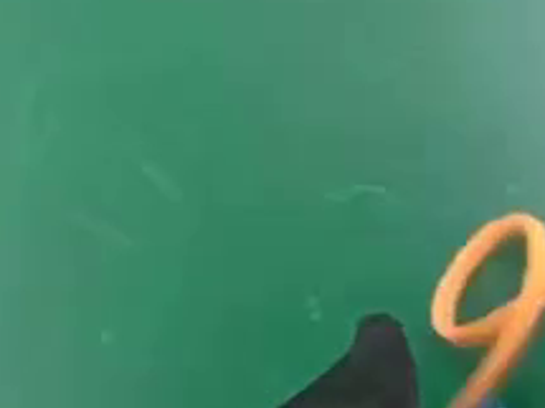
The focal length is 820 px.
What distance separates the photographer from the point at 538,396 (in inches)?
4.63

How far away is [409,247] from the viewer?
12.8cm

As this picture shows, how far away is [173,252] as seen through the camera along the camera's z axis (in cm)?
13.9

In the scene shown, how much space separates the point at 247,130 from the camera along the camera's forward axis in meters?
0.139

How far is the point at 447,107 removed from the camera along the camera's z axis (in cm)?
13.0

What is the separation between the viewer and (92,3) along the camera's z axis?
0.151m

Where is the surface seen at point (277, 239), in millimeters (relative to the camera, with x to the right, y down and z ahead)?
(1, 6, 134)

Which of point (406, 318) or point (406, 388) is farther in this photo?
point (406, 318)

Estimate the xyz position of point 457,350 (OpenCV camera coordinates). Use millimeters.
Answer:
(28, 22, 122)

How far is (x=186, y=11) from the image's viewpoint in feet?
0.478

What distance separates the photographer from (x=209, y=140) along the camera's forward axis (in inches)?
5.52

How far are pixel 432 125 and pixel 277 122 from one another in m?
0.025

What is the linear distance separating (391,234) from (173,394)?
0.042m

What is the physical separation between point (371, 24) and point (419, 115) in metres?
0.018

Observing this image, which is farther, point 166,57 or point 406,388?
point 166,57

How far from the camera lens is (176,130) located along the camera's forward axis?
0.467ft

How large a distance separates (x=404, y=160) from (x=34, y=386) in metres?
0.068

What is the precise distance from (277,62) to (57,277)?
0.163 ft

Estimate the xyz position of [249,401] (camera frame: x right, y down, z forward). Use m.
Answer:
(-0.003, 0.031, 0.131)

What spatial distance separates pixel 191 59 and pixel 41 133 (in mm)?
28
